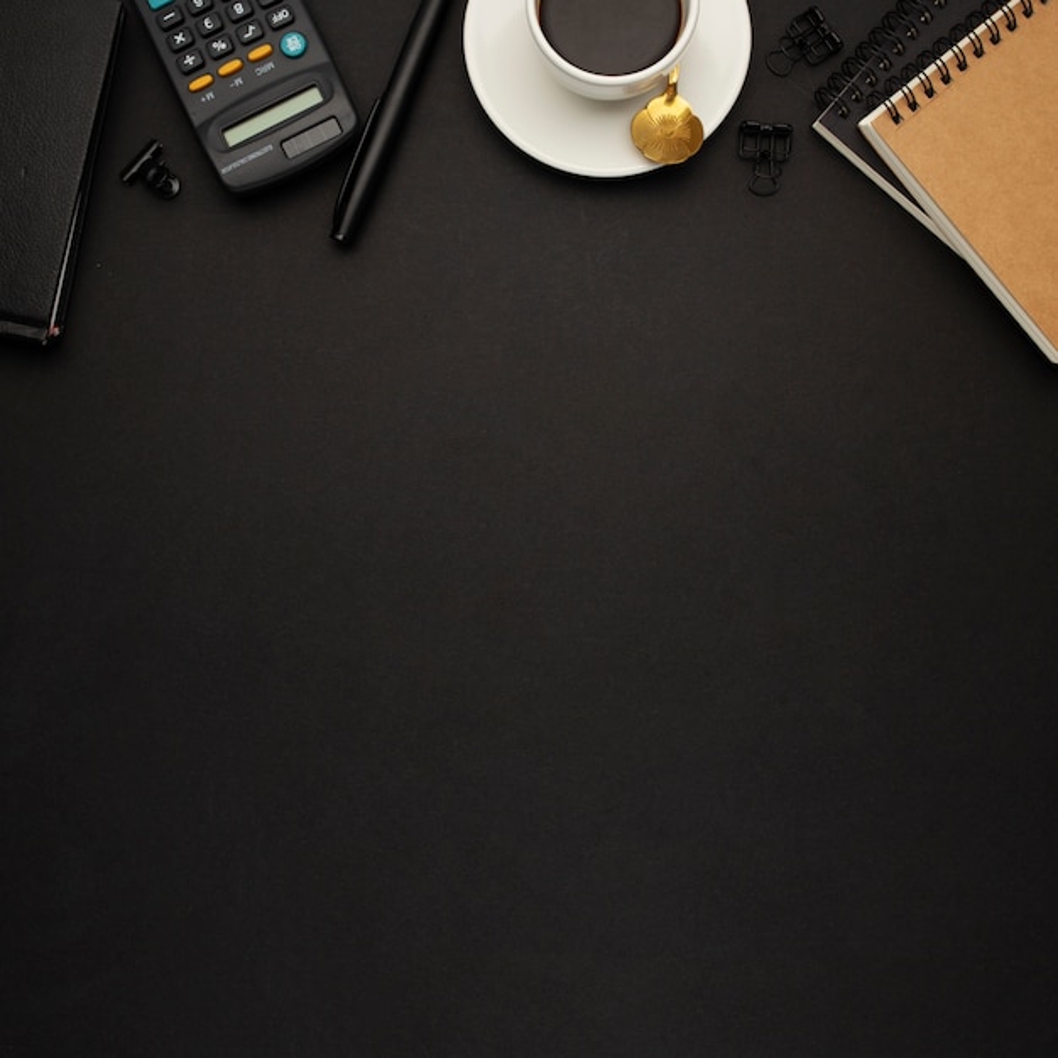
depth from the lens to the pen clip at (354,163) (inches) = 30
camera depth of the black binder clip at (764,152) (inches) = 30
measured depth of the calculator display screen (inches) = 29
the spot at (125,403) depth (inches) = 30
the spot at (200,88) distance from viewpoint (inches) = 29
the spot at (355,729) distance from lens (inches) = 30
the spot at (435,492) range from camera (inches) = 30
